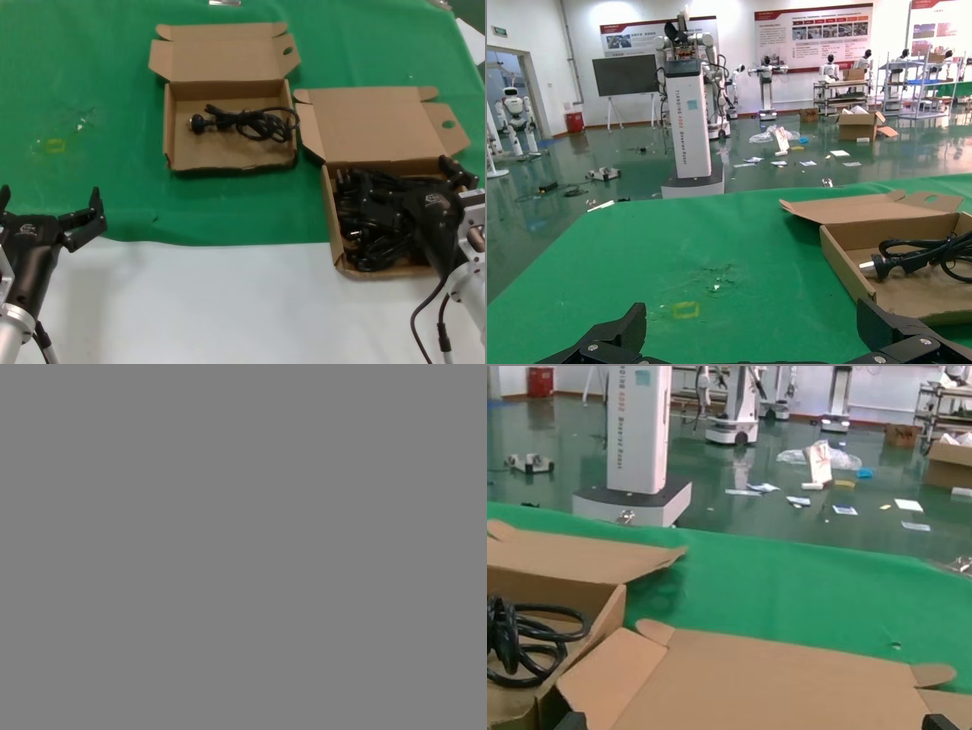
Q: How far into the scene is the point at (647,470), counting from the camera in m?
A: 2.59 metres
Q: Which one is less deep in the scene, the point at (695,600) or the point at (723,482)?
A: The point at (695,600)
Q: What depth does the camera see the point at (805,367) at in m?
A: 6.71 metres
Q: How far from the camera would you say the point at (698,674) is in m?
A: 0.41 metres
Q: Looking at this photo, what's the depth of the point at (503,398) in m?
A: 6.47 metres
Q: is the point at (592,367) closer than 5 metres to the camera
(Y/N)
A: N
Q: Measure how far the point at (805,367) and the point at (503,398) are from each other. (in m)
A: 4.26 metres
